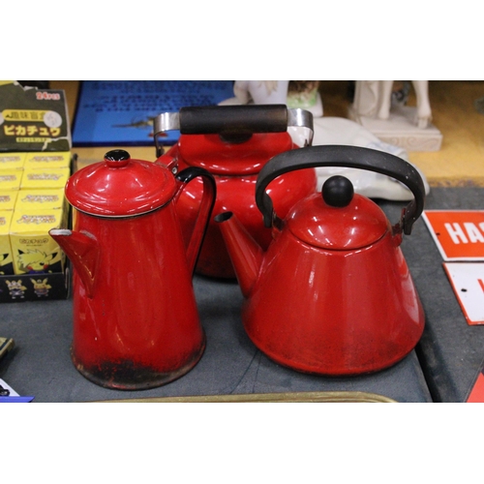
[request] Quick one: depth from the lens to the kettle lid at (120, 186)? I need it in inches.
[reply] 32.3 inches
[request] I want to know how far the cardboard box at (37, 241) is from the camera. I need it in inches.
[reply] 38.0 inches
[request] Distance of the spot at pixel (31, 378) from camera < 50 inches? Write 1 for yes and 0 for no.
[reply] 1
